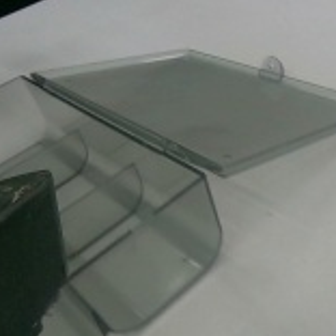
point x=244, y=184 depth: 0.24 m
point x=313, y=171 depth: 0.23 m
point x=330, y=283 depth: 0.17 m
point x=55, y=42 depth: 0.48 m
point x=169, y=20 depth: 0.45 m
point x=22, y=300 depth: 0.08 m
